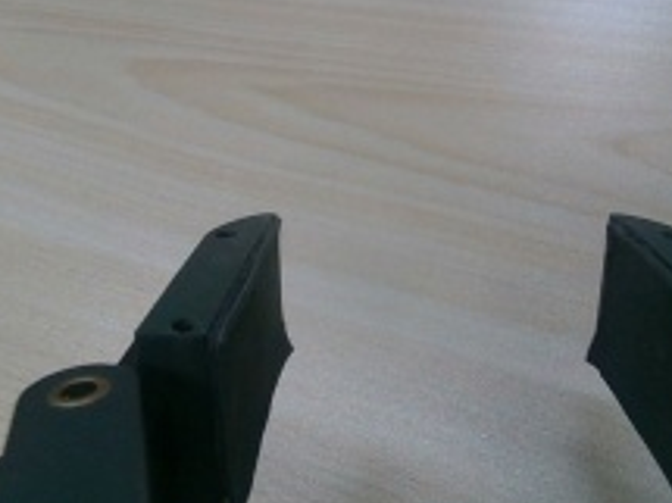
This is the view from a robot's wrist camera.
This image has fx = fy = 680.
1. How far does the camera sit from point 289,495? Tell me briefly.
Somewhere near 0.131m.
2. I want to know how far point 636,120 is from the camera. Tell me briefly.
I'd estimate 0.160m.
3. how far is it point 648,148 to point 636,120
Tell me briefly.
The distance is about 0.009m.
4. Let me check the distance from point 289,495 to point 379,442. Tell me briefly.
It comes to 0.020m.
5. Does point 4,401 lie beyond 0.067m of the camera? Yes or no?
yes
